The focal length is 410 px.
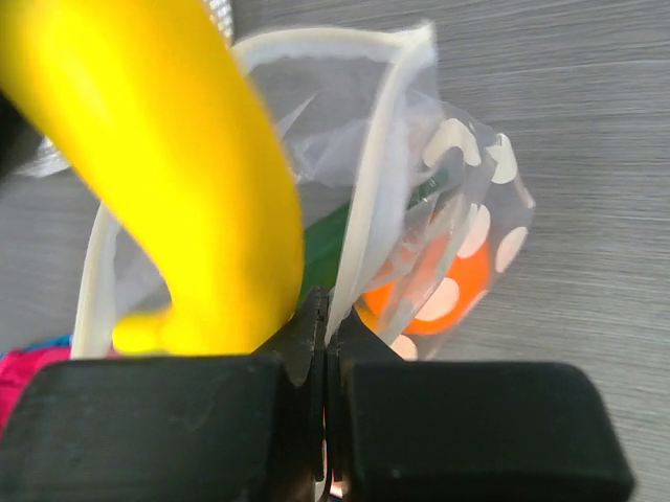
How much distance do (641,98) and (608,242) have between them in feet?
0.299

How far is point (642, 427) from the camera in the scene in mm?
248

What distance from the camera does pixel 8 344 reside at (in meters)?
0.484

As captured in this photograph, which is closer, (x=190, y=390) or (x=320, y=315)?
(x=190, y=390)

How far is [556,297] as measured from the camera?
268 millimetres

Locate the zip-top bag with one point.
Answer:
(472, 188)

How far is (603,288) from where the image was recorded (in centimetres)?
25.8

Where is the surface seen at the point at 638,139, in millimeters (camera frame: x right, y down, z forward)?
(188, -69, 253)

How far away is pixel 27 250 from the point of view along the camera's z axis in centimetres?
47.6

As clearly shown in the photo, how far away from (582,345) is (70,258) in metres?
0.491

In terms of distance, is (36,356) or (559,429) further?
(36,356)

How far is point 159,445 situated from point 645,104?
0.320m

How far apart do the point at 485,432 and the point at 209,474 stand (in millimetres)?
21

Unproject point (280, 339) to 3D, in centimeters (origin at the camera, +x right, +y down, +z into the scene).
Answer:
(-1.3, 2.1, 9.5)

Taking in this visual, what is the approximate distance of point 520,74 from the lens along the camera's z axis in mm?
279

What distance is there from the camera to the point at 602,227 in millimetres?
259

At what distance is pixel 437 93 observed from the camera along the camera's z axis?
29.8cm

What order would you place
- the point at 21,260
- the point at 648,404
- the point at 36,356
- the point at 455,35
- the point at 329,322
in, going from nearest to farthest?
the point at 329,322 < the point at 648,404 < the point at 455,35 < the point at 36,356 < the point at 21,260
